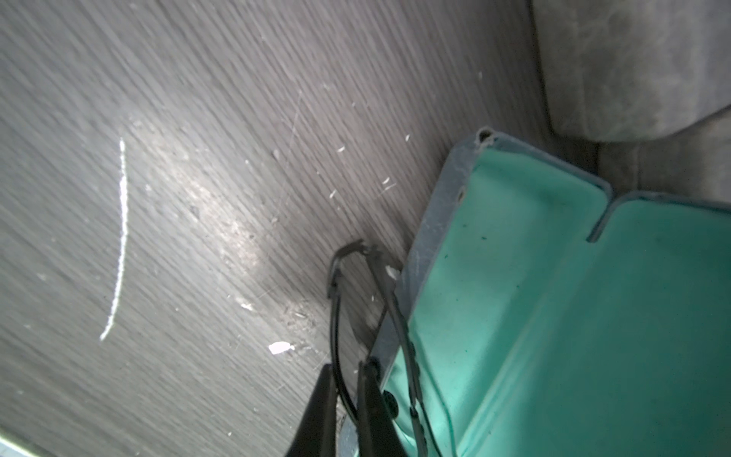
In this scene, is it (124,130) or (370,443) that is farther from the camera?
(124,130)

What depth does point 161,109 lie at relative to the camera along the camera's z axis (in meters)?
0.08

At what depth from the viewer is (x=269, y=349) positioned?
0.382 ft

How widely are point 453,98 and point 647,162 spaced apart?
7.2 cm

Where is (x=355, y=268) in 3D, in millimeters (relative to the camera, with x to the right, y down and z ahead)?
(0, 15, 109)

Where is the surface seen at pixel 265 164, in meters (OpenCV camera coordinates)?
(-0.032, -0.022, 0.093)

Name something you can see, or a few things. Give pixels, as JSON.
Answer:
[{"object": "open glasses case", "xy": [554, 316]}, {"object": "thin black wire", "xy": [334, 285]}]

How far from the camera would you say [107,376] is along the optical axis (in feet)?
0.36

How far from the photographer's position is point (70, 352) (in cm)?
10.6

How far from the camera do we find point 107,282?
0.10 meters

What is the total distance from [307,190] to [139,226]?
6.2 cm

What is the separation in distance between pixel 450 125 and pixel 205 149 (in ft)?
0.29

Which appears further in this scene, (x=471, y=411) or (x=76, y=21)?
(x=471, y=411)

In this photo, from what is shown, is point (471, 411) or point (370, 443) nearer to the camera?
point (370, 443)

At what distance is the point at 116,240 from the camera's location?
3.74 inches

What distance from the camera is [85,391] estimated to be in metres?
0.11

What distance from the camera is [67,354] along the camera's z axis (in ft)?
0.35

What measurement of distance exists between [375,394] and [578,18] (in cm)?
12.3
